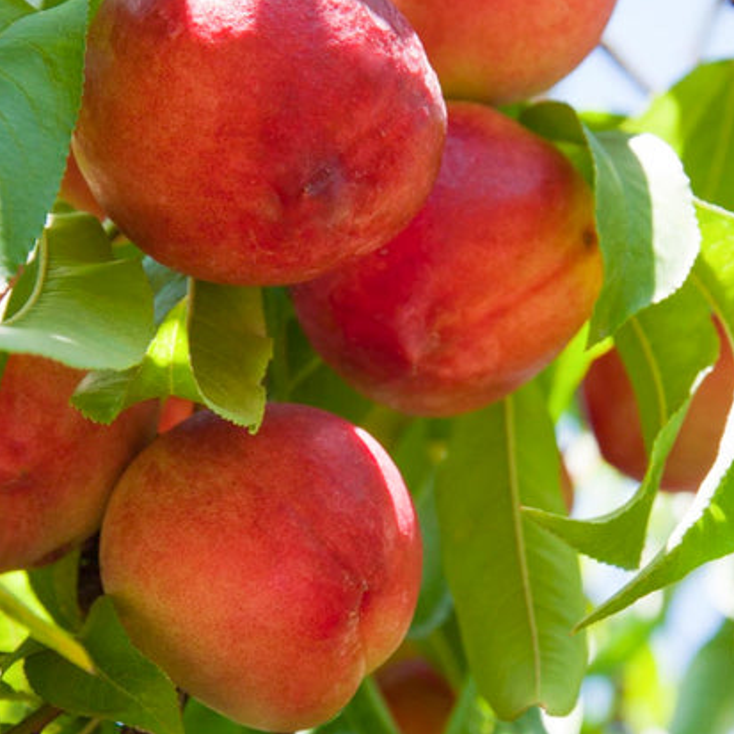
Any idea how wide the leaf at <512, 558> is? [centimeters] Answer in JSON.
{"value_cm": 3.1}
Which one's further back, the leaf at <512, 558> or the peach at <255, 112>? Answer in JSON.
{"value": "leaf"}
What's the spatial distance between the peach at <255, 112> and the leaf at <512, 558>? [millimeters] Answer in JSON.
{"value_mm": 169}
